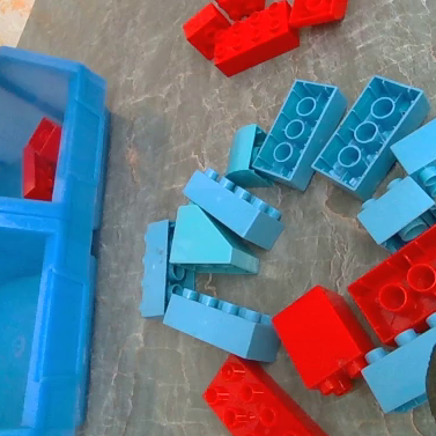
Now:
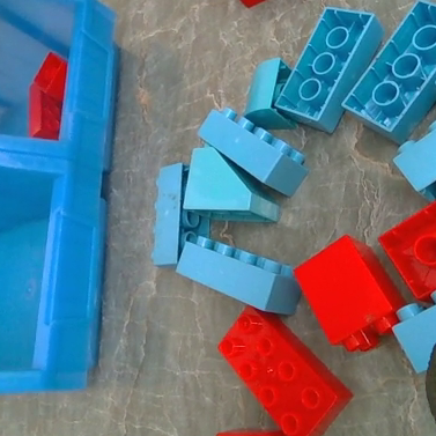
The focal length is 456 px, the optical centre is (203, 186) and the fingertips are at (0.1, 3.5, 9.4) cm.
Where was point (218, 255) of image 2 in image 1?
[202, 306]
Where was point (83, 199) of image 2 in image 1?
[74, 257]
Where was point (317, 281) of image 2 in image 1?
[294, 328]
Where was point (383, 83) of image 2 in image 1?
[347, 147]
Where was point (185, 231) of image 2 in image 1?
[171, 284]
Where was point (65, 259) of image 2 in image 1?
[55, 316]
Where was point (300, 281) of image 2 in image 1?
[278, 329]
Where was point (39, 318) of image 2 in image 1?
[29, 375]
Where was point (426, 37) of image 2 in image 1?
[382, 107]
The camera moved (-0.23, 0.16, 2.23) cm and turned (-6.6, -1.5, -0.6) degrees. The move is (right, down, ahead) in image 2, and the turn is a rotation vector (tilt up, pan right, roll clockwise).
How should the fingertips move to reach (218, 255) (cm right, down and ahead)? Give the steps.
In image 1: (202, 306)
Lens distortion: small
Without the rotation = (202, 306) rotated by (6.6, 1.5, 0.6) degrees = (213, 251)
Disparity in x = 213 − 218 = -5 px, too small to triangulate
Estimated depth ≈ 24.7 cm
Right of the camera = (x − centre x) × depth / focal length = (218 − 203) × 24.7 / 456 = 0.8 cm
Down from the camera = (y − centre y) × depth / focal length = (255 − 186) × 24.7 / 456 = 3.7 cm
Offset = (right, down, depth) − fingertips = (0.8, 3.7, 24.7) − (0.1, 3.5, 9.4) = (0.7, 0.2, 15.3) cm
If I closed now, would that point be between the fingertips? no
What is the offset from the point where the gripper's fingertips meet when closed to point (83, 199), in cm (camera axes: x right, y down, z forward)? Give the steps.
In image 1: (74, 257)
Lens distortion: small
Without the rotation = (74, 257) rotated by (6.6, 1.5, 0.6) degrees = (88, 202)
Disparity in x = 88 − 83 = 5 px, too small to triangulate
Estimated depth ≈ 32.6 cm
Right of the camera = (x − centre x) × depth / focal length = (83 − 203) × 32.6 / 456 = -8.6 cm
Down from the camera = (y − centre y) × depth / focal length = (199 − 186) × 32.6 / 456 = 0.9 cm
Offset = (right, down, depth) − fingertips = (-8.6, 0.9, 32.6) − (0.1, 3.5, 9.4) = (-8.7, -2.6, 23.2) cm
If I closed now, would that point be between the fingertips? no
